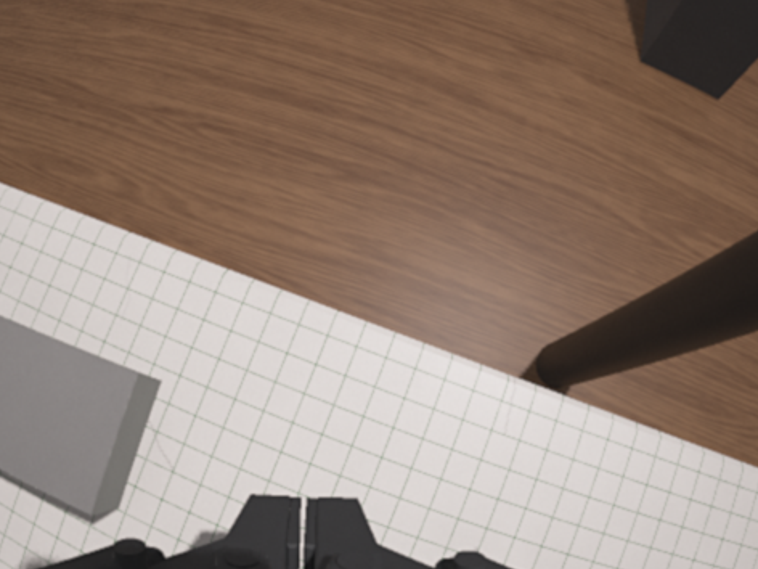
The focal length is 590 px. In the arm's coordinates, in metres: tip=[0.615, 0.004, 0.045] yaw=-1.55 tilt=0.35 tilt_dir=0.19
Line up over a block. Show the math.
Block: at (44, 410)
Where the gripper would land: (318, 500)
Gap right in the picture ~ -0.069 m
Gap up in the picture ~ 0.018 m
Picture right, in the arm's axes = (cos(yaw), sin(yaw)) = (cos(-1.55), sin(-1.55)) = (0.021, -1.000)
Picture up, in the arm's axes = (-sin(yaw), cos(yaw)) = (1.000, 0.021)
Move = gap right * picture right + gap up * picture up = -0.069 * (0.021, -1.000) + 0.018 * (1.000, 0.021) = (0.017, 0.069) m
Target = tip + move = (0.615, 0.004) + (0.017, 0.069) = (0.632, 0.073) m
Length of the move = sqrt(0.017**2 + 0.069**2) = 0.071 m
Already lined up (within 0.02 m)? 0.071 >= 0.02, so no
